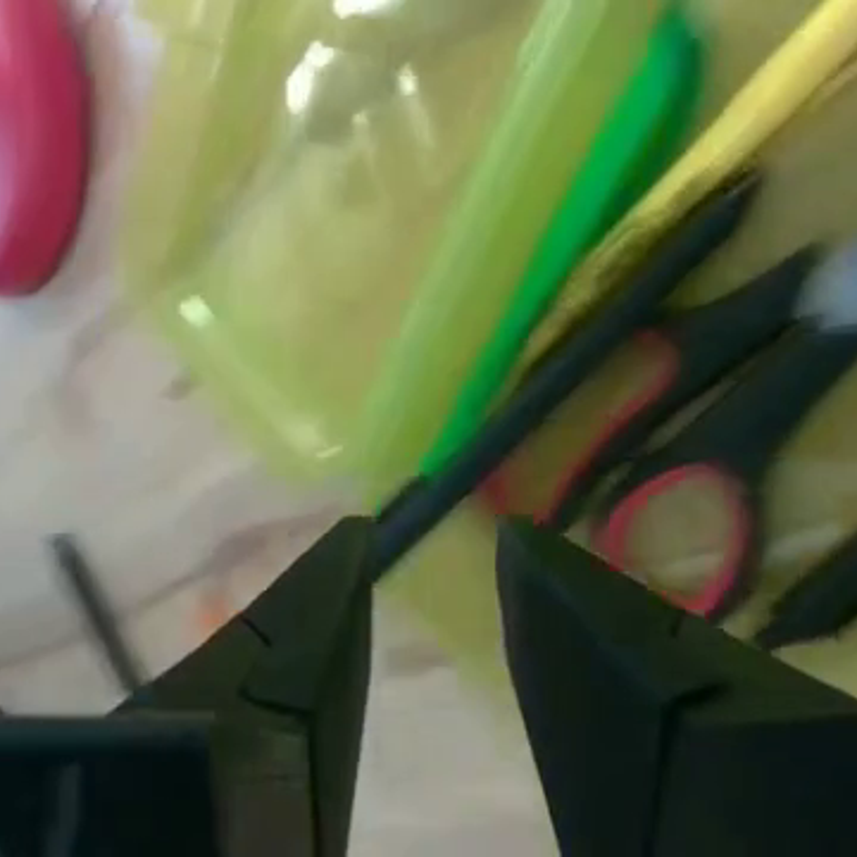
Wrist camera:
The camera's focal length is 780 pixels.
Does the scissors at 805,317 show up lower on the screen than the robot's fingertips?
no

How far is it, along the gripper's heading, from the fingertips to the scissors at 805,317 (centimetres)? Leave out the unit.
6.7

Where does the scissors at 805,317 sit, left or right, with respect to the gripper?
right

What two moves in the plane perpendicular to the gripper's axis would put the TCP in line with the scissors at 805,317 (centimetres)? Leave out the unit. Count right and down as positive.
(8.1, -2.0)

